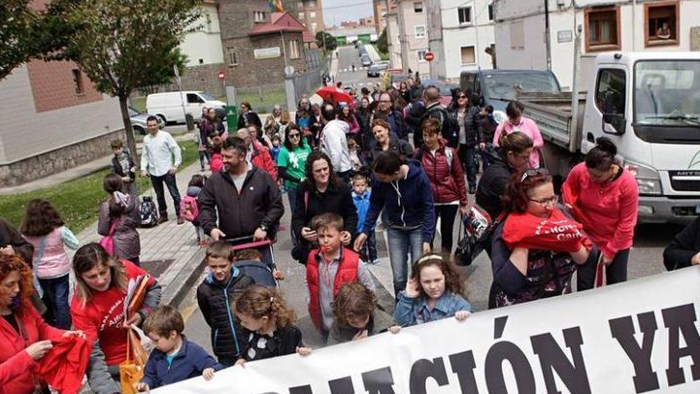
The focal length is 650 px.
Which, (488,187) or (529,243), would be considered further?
(488,187)

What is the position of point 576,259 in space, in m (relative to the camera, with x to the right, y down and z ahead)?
(1.29, 0.36, 3.68)

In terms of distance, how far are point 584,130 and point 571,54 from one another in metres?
16.7

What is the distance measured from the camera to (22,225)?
230 inches

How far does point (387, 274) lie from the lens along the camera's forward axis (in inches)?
303

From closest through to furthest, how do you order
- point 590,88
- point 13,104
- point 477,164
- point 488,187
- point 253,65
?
point 488,187
point 590,88
point 477,164
point 13,104
point 253,65

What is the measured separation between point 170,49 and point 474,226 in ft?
46.7

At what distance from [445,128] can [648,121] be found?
11.7 feet

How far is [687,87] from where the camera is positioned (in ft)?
24.6

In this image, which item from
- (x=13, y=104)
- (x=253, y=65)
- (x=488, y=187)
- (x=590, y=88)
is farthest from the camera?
(x=253, y=65)

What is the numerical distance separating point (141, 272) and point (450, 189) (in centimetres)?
328

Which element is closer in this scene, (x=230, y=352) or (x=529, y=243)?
(x=529, y=243)

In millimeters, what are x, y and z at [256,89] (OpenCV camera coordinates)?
(-7559, -8722, 53570)

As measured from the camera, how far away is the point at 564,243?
11.5ft

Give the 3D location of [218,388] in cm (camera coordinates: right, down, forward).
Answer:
(-71, 104, 358)

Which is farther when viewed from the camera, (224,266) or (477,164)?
(477,164)

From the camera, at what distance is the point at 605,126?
7852mm

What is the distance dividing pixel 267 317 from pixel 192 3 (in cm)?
1493

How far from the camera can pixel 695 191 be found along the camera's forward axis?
7025mm

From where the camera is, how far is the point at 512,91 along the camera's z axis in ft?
48.6

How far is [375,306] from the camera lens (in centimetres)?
415

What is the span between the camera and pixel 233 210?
5.77 m

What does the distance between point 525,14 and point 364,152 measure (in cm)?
1630
